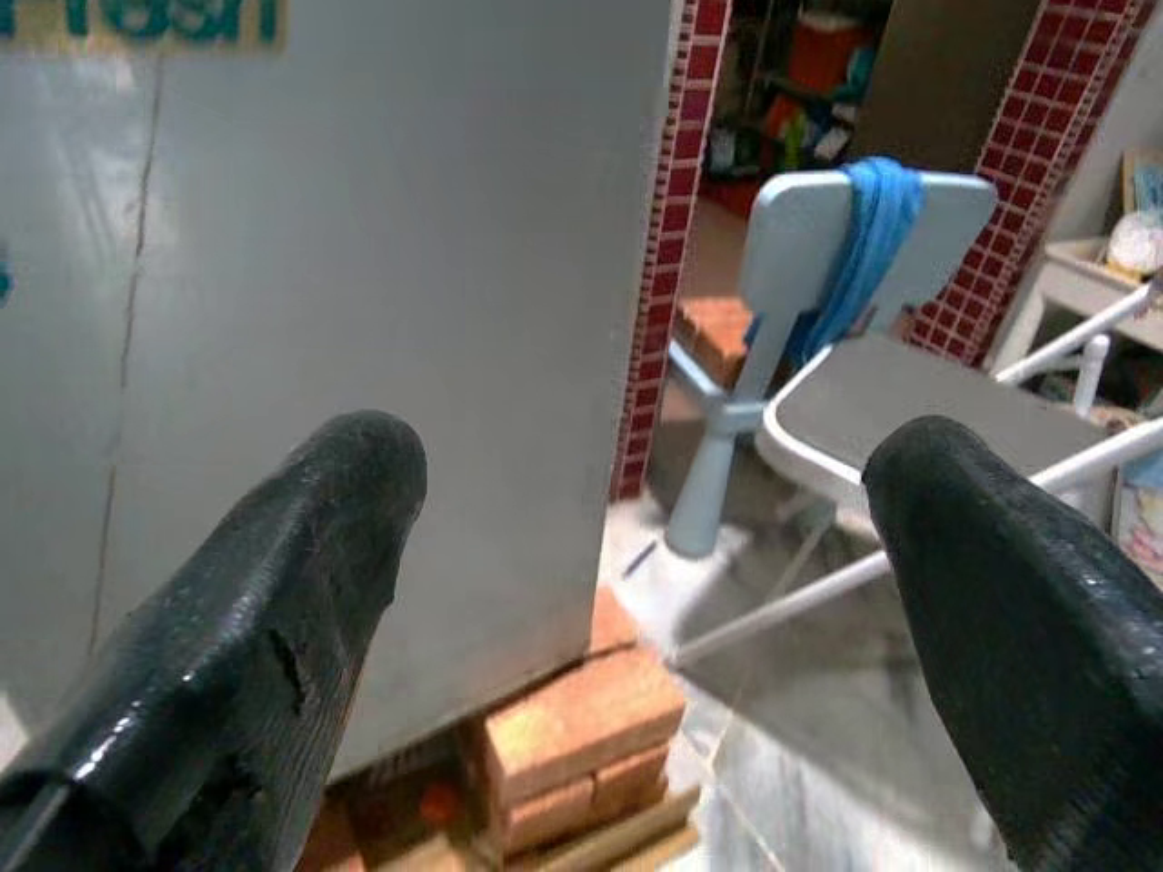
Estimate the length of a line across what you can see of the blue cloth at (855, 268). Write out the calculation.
Real size ≈ 23.3 cm
Endpoints: (833, 342), (890, 158)
Size in the image = sqrt((890 - 833)^2 + (342 - 158)^2) = 193 px
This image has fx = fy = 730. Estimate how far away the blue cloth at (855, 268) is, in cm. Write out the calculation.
Distance = focal length * real size / size in the image = 730 * 23.3 / 193 = 88.1 cm
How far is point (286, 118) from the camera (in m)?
0.340
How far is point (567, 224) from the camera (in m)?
0.464
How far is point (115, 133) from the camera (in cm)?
30.8
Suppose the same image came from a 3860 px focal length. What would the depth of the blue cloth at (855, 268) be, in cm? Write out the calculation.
Distance = focal length * real size / size in the image = 3860 * 23.3 / 193 = 466.0 cm
